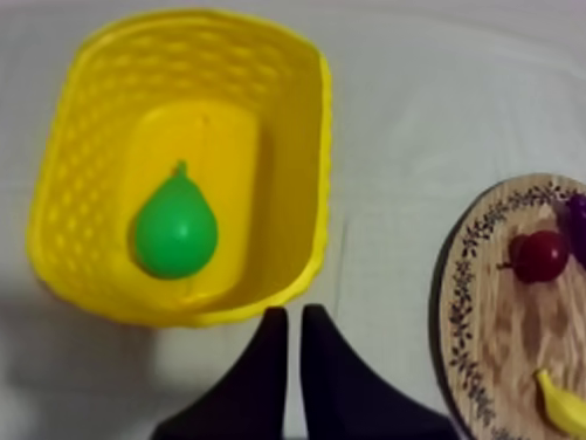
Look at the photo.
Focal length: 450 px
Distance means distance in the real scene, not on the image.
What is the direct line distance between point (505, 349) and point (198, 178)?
~32.6 centimeters
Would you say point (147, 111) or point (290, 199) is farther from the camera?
point (147, 111)
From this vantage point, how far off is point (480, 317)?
~38.3 centimeters
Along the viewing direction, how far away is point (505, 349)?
~38.1 centimeters
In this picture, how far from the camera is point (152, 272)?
~34.4 centimeters
